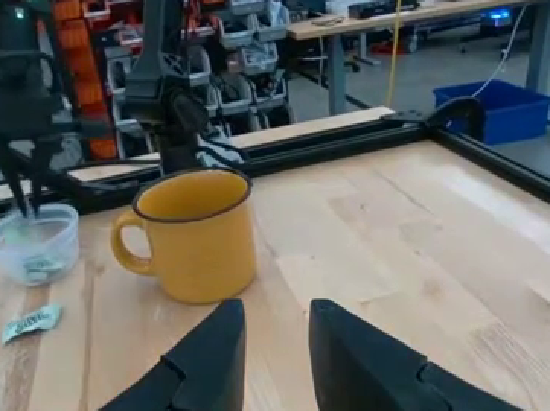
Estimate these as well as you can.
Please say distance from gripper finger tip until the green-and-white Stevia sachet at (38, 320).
41.4 cm.
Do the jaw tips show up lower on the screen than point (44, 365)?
No.
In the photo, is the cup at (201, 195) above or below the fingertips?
Above.
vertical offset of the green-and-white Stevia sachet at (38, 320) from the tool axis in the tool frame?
Down 18.7 cm.
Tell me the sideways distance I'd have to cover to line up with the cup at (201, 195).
Left 3.5 cm.
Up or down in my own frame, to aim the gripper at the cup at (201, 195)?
Down.
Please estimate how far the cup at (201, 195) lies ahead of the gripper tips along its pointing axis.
37.4 cm.
